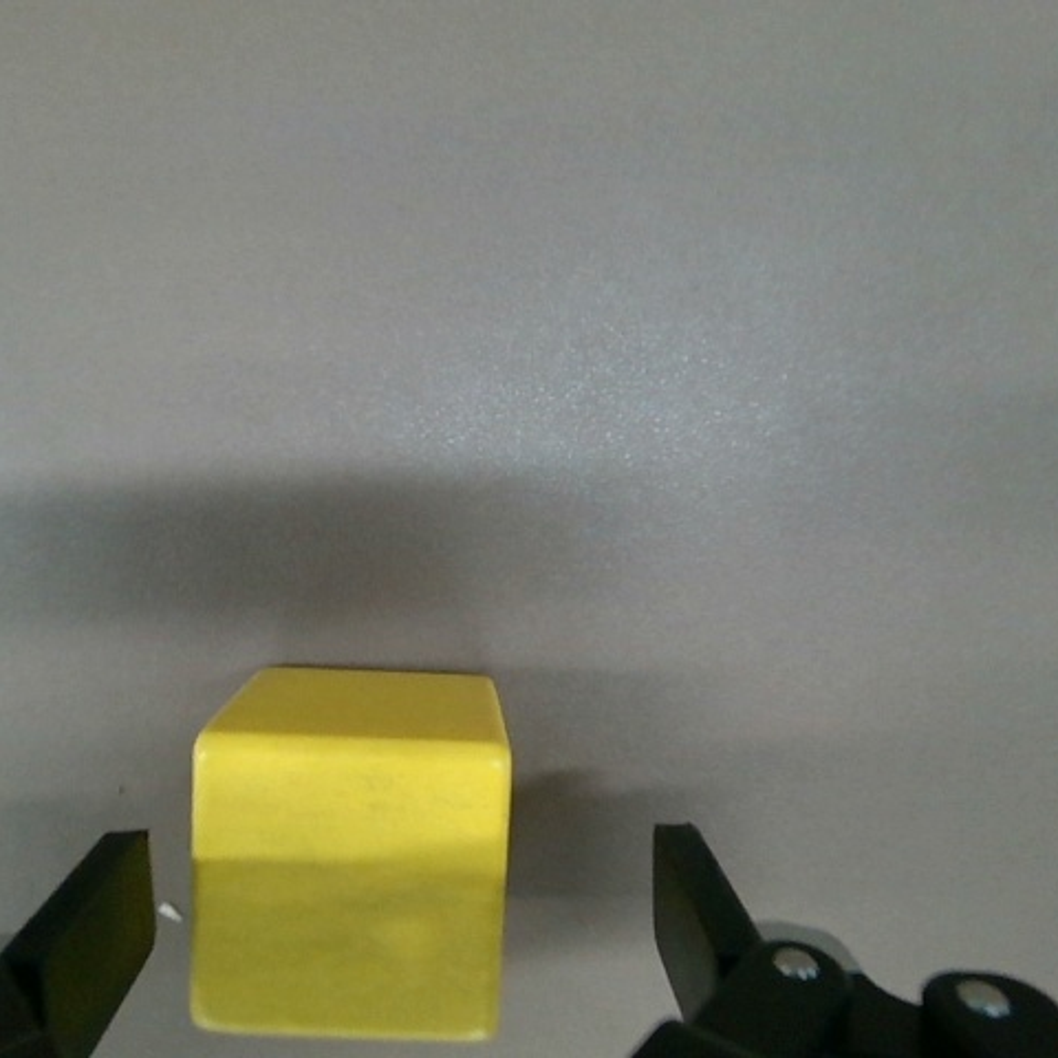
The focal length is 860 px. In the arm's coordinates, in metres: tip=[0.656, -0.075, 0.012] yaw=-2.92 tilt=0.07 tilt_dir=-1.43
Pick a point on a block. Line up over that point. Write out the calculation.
Block: pixel (353, 792)
Where the gripper would land: (403, 842)
Gap right in the image ≈ -0.006 m
Gap up in the image ≈ 0.019 m
Image right, in the arm's axes = (cos(yaw), sin(yaw)) = (cos(-2.92), sin(-2.92)) = (-0.976, -0.220)
Image up, in the arm's axes = (-sin(yaw), cos(yaw)) = (0.220, -0.976)
Move = gap right · image right + gap up · image up = -0.006 · (-0.976, -0.220) + 0.019 · (0.220, -0.976) = (0.010, -0.017) m
Goal = tip + move = (0.656, -0.075) + (0.010, -0.017) = (0.666, -0.092) m
Length of the move = √(0.010² + (-0.017)²) = 0.01972 m
Lined up already (within 0.02 m)? 0.01972 < 0.02, so yes
